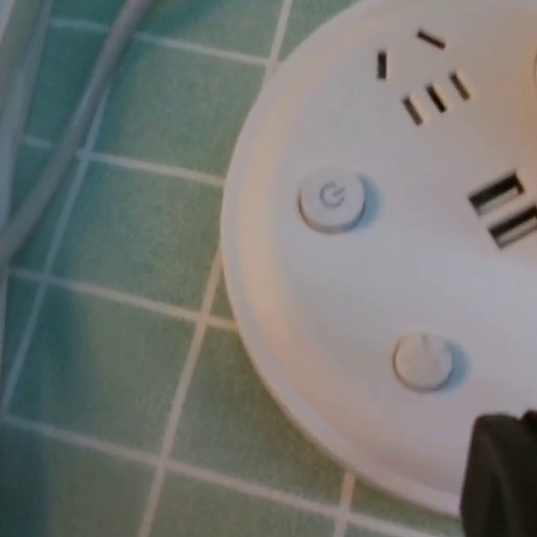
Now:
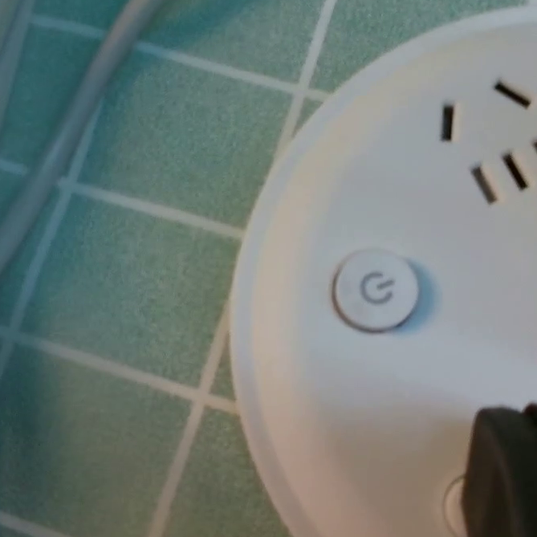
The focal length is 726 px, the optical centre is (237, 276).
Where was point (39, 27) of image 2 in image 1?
[55, 31]
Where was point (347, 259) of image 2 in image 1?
[307, 178]
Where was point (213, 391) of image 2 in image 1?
[212, 312]
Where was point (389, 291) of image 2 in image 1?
[342, 196]
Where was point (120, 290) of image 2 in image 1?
[132, 235]
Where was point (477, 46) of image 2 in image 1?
[402, 6]
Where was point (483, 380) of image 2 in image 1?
[420, 262]
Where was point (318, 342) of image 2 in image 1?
[288, 244]
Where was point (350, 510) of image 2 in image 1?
[320, 372]
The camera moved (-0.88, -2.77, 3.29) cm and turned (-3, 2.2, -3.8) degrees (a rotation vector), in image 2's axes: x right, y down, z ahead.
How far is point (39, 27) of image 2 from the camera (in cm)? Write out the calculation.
In image 1: (55, 31)
Lens distortion: small
Corrected for the turn = (55, 31) rotated by (3, -2.2, 3.8) degrees = (40, -28)
Shift in y = -28 - 27 = -55 px
Pixels from centre = -28 - 276 = -304 px
Depth = (focal length × move down - pixels from centre × move ahead) / shift = (726 × (-2.77) - (-304) × 3.29) / (-55) = (-2011.02 - (-1000.16)) / (-55) = -1010.86 / (-55) = 18.4 cm
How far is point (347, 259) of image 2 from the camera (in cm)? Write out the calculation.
In image 1: (307, 178)
Lens distortion: small
Corrected for the turn = (307, 178) rotated by (3, -2.2, 3.8) degrees = (287, 143)
Shift in y = 143 - 259 = -116 px
Pixels from centre = 143 - 276 = -133 px
Depth = (focal length × move down - pixels from centre × move ahead) / shift = (726 × (-2.77) - (-133) × 3.29) / (-116) = (-2011.02 - (-437.57)) / (-116) = -1573.45 / (-116) = 13.6 cm
